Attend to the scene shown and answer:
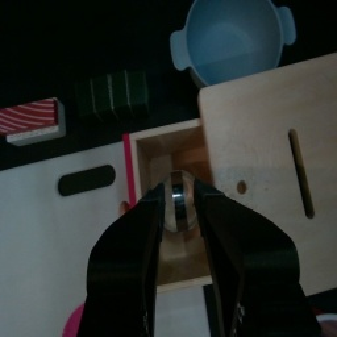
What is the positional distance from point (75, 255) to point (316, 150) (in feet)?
0.958

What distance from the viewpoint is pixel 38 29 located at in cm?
32.1

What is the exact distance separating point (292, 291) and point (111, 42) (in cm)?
33.0

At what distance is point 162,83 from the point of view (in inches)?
12.09

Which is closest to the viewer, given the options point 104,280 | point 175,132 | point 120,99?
point 104,280

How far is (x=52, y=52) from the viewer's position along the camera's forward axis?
1.035 feet

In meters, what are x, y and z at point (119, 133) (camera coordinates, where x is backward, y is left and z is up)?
(-0.296, 0.071, 0.038)

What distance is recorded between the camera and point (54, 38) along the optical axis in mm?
318

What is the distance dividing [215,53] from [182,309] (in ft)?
0.904

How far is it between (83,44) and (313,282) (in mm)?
364

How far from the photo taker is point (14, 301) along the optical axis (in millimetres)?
272

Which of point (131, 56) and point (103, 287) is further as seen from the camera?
point (131, 56)

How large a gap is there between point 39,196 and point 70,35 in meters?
0.191

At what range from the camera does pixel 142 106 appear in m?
0.267

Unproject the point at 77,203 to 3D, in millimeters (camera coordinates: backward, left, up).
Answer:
(-284, 127, -36)

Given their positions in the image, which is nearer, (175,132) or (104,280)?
(104,280)

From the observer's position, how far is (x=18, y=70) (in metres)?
0.313

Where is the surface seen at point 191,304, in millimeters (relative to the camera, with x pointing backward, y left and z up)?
(-266, -30, -133)

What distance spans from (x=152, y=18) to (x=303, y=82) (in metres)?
0.230

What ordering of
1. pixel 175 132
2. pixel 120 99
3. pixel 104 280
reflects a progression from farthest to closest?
pixel 120 99 > pixel 175 132 > pixel 104 280

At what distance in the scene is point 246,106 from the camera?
0.624 ft

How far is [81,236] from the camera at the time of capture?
10.97 inches

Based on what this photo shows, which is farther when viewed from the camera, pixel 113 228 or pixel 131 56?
pixel 131 56
